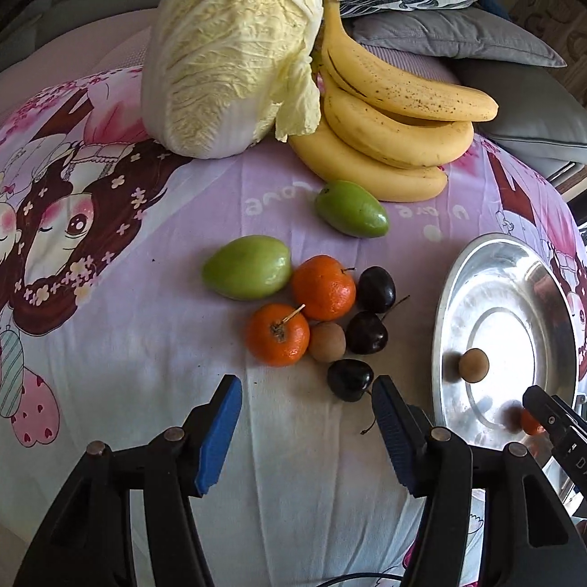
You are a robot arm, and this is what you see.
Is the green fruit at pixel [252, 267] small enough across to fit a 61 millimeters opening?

Yes

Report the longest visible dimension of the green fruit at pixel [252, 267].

Roughly 54 millimeters

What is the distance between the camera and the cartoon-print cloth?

Roughly 150 millimeters

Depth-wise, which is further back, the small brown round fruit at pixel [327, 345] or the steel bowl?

The steel bowl

